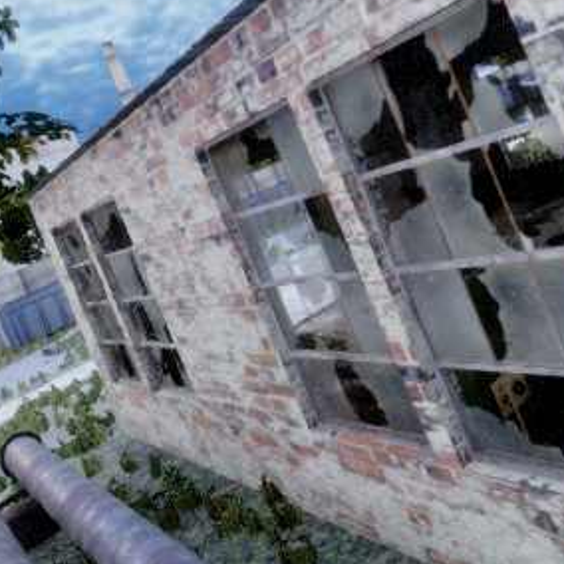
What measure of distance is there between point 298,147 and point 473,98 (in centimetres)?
565

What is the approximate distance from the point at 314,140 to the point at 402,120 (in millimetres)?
4189

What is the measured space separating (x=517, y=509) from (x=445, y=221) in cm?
470

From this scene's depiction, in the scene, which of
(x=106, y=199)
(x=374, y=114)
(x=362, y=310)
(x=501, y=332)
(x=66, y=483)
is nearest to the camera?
(x=501, y=332)

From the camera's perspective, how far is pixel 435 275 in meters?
8.91

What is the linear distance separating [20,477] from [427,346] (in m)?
6.64

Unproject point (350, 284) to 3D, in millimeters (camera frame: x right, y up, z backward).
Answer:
(1629, 37, -16426)

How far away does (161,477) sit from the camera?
33.5 feet

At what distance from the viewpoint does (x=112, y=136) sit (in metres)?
7.76

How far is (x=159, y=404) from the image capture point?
10482 millimetres

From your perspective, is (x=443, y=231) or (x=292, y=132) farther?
(x=443, y=231)

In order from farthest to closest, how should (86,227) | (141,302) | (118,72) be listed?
(118,72) → (141,302) → (86,227)

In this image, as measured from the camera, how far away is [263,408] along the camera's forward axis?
759 centimetres

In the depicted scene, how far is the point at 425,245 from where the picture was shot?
881 centimetres

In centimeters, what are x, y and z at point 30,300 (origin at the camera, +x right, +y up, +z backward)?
(-1255, -84, -3077)

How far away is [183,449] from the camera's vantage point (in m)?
10.4

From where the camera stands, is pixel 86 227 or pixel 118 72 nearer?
pixel 86 227

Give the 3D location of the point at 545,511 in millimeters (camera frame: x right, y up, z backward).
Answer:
(1747, -1505, -4841)

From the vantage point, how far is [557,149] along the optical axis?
24602 millimetres

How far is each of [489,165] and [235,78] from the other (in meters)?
14.8

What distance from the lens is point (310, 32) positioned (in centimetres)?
444

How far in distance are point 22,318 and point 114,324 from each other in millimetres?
20210

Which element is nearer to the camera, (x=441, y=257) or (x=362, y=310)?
(x=441, y=257)
